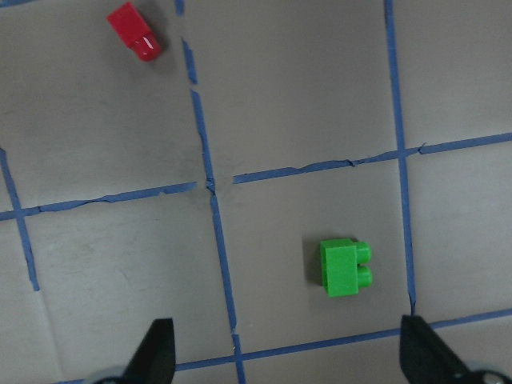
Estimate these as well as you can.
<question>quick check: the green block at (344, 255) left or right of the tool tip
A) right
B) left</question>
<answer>A)</answer>
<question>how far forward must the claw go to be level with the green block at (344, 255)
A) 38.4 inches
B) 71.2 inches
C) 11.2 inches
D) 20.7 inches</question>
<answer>C)</answer>
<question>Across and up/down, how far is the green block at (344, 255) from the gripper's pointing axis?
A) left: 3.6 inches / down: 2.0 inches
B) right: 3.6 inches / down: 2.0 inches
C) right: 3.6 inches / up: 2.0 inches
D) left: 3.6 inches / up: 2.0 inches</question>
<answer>B)</answer>
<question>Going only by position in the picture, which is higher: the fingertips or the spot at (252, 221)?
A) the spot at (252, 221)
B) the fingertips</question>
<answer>A)</answer>
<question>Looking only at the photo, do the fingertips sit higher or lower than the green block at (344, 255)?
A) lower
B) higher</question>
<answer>A)</answer>
